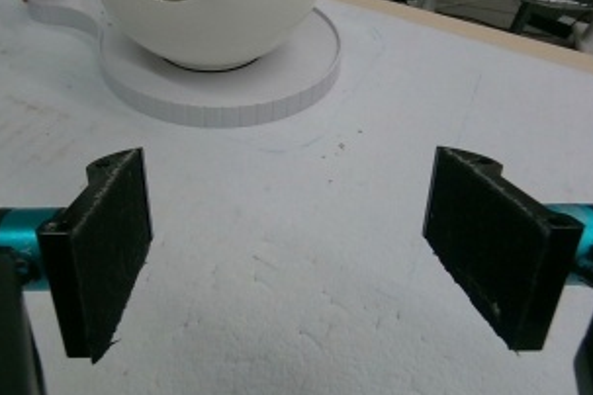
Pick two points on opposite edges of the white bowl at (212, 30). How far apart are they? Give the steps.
Physical span ≈ 10.6 cm
Opposite edges: (116, 22), (305, 14)
Span in pixels = √((305 - 116)² + (22 - 14)²) = 189 px
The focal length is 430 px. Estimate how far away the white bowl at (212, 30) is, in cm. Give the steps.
Distance = focal length × physical span / span in pixels = 430 × 10.6 / 189 = 24.1 cm
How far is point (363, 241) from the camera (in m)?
0.20
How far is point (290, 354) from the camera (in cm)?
16.3
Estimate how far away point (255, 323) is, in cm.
17.2
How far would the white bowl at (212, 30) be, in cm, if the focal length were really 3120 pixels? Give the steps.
Distance = focal length × physical span / span in pixels = 3120 × 10.6 / 189 = 175.0 cm
